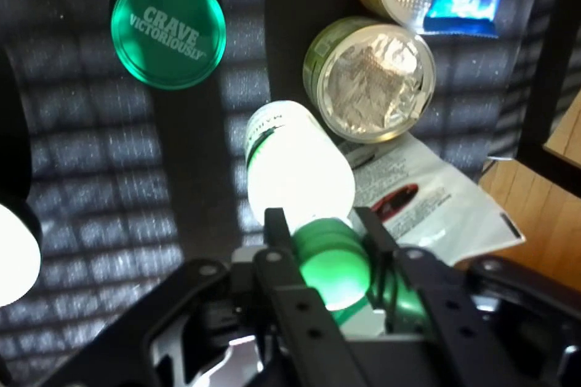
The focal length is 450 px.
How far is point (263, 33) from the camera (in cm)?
36.1
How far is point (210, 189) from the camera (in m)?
0.431
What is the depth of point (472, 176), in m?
0.439
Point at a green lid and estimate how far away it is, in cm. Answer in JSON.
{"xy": [168, 30], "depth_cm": 35.0}
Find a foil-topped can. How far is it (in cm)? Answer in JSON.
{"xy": [378, 83], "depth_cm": 32.2}
